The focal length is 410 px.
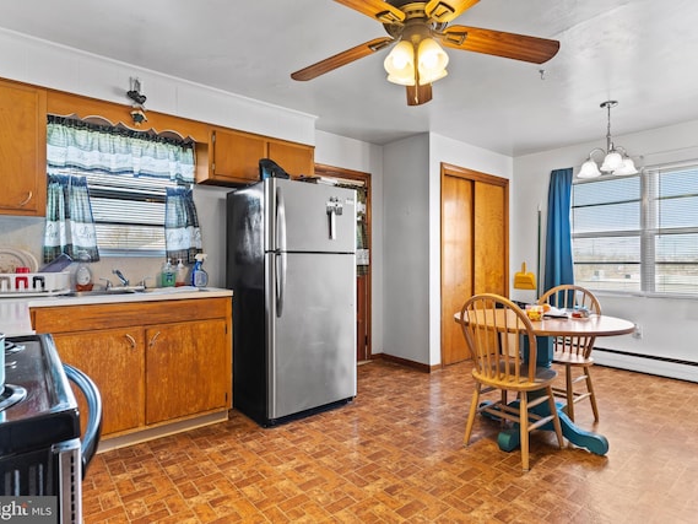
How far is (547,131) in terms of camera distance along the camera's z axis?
4294 millimetres

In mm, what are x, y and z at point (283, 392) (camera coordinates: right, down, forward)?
(-458, 923, 2953)

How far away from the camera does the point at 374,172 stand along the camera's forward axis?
4800 millimetres

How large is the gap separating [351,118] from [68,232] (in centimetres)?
247

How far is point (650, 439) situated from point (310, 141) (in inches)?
136

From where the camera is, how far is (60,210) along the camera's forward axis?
2809mm

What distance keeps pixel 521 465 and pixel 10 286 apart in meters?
3.15

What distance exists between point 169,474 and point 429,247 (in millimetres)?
3039

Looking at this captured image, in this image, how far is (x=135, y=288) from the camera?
9.84 feet

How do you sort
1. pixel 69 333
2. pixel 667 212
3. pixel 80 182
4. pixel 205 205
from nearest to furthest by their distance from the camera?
pixel 69 333
pixel 80 182
pixel 205 205
pixel 667 212

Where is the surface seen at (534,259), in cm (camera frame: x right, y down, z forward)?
(238, -3, 521)

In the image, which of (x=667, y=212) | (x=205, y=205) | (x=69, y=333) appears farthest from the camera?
(x=667, y=212)

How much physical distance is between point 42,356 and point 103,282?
2.21 m

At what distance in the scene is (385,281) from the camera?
4807 mm

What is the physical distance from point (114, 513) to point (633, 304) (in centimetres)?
480

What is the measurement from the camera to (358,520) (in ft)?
6.11

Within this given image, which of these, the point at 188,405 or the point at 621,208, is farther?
the point at 621,208

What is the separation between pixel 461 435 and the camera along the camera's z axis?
2.74 metres

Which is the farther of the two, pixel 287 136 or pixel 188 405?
pixel 287 136

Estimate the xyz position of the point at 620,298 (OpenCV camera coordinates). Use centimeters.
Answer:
(297, 40, 441)

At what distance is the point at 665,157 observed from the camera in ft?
13.4

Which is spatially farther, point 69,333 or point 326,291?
point 326,291

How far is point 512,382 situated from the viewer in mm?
2379
